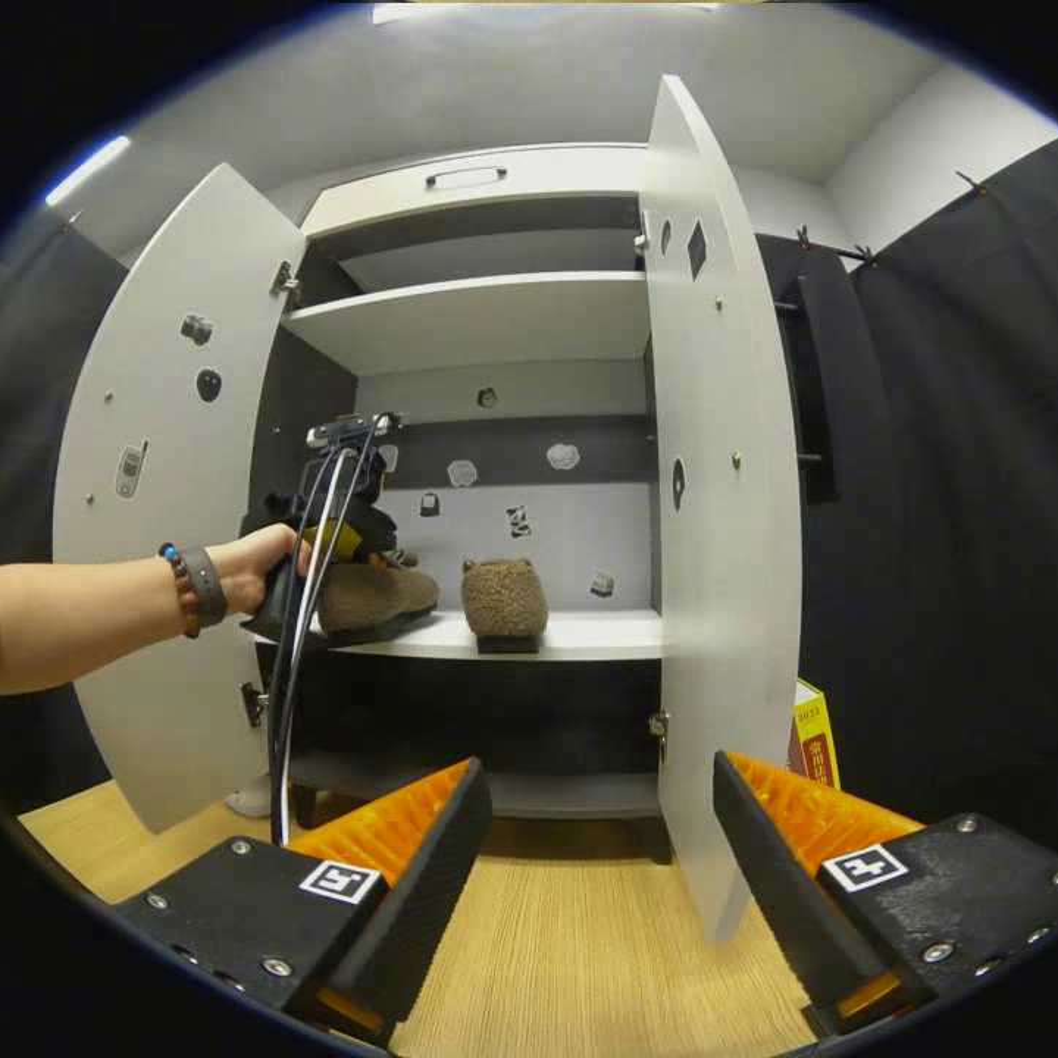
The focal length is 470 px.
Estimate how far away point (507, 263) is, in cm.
62.5
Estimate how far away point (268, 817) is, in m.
0.41
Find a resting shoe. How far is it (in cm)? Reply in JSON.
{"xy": [504, 595], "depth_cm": 40.2}
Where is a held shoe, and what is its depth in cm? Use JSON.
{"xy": [376, 598], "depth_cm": 42.4}
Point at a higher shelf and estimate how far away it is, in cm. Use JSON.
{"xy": [469, 316], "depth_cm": 54.7}
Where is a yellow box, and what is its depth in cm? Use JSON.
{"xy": [814, 736], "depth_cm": 46.6}
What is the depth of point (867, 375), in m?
0.87
